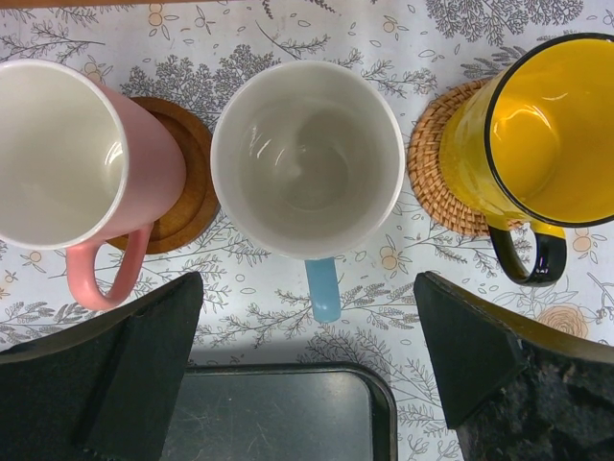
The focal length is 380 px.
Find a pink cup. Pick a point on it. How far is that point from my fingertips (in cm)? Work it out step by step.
Where the fingertips would meet: pixel (308, 281), depth ≈ 14.9 cm
Pink cup: pixel (92, 168), depth ≈ 23.7 cm
Forward = object depth - fingertip depth = 23.7 - 14.9 = 8.8 cm
Right of the fingertips ≈ -13.8 cm
Down from the fingertips ≈ -6.1 cm
Distance = √(forward² + right² + down²) = √(8.8² + (-13.8)² + (-6.1)²) = 17.5 cm
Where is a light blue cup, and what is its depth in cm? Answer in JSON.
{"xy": [308, 154], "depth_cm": 25.7}
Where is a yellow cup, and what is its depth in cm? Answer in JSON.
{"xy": [525, 151], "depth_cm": 24.8}
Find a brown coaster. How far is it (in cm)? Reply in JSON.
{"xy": [188, 218], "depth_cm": 26.3}
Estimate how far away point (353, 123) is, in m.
0.197
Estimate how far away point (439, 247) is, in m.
0.270
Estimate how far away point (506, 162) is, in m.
0.250
